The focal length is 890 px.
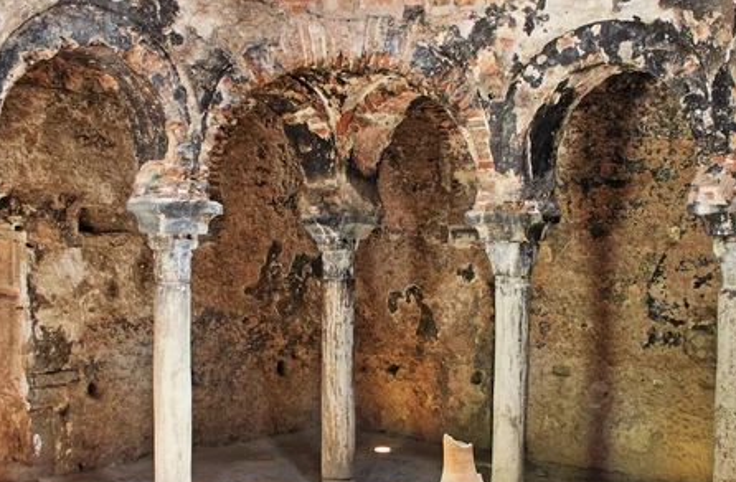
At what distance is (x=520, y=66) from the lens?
20.4ft

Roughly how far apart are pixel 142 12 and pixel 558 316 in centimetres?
451

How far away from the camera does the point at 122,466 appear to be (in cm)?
788

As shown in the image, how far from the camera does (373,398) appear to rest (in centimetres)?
948

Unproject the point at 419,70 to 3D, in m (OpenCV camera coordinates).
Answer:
(0.38, -1.24, 6.43)

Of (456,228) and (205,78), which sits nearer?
(205,78)

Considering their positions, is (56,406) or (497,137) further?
(56,406)

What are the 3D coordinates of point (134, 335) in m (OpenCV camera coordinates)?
(-2.13, 0.86, 8.04)

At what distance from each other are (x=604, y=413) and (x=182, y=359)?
3886mm

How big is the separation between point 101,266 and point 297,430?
2.87 m

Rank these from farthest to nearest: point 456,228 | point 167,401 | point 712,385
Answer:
1. point 456,228
2. point 712,385
3. point 167,401

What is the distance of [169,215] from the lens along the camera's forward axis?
5.97 m

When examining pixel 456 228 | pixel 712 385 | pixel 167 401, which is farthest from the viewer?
pixel 456 228

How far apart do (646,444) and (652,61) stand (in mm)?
3527

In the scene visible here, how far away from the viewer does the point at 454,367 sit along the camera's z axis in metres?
8.81

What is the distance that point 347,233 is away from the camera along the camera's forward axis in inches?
283

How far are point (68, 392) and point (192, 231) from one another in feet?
7.94

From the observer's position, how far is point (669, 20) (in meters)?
5.61

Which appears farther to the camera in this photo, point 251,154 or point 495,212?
point 251,154

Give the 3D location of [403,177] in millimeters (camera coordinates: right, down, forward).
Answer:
(361, -648, 9054)

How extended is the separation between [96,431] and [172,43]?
3.66 metres

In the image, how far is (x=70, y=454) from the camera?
7.55m

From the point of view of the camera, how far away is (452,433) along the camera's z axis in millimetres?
8891
